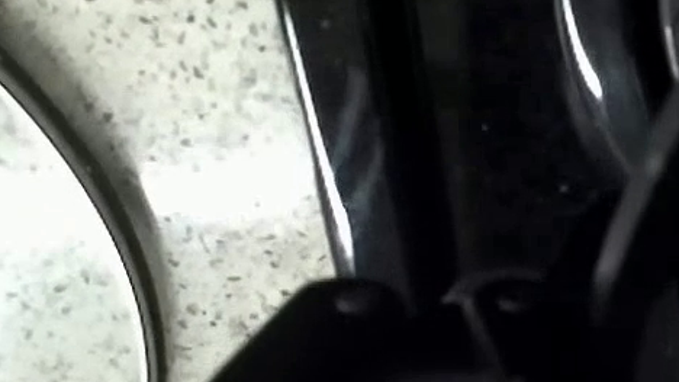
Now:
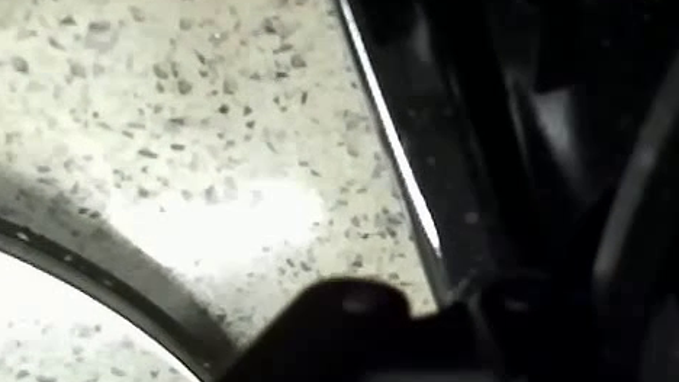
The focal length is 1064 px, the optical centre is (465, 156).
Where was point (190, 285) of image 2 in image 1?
[79, 73]
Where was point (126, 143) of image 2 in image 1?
out of view
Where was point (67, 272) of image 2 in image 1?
out of view
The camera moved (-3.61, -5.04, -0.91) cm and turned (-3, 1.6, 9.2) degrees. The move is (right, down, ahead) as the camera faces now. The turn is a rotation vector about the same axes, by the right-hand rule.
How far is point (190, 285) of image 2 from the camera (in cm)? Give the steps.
Match in image 1: (79, 73)
Lens distortion: small
Corrected for the turn = (79, 73) rotated by (3, -1.6, -9.2) degrees = (31, 82)
Disparity in y = 82 − 285 = -203 px
Pixels from centre = 82 − 156 = -74 px
Depth = (focal length × move down − pixels from centre × move ahead) / disparity = (1064 × (-5.04) − (-74) × (-0.91)) / (-203) = (-5362.56 − 67.34) / (-203) = -5429.9 / (-203) = 26.7 cm
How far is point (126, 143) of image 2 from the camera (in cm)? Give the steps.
Match in image 1: out of view, so can't triangulate
Depth by eye ≈ 24.3 cm
